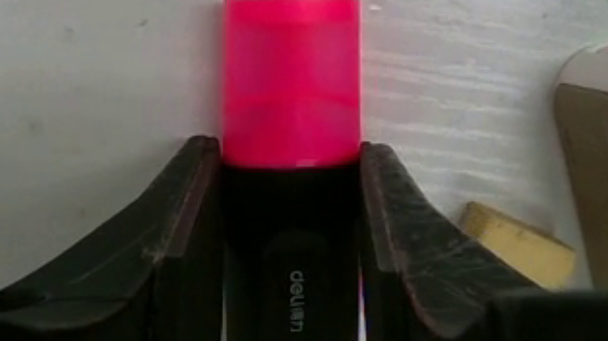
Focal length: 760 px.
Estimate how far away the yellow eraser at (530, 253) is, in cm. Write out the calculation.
Real span: about 2.4 cm
Edges: (464, 220), (571, 273)
Apparent span = sqrt((571 - 464)^2 + (273 - 220)^2) = 119 px
Distance = focal length * real span / apparent span = 760 * 2.4 / 119 = 15.3 cm
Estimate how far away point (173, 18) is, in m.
0.154
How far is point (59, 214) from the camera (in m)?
0.153
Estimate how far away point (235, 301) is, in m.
0.074
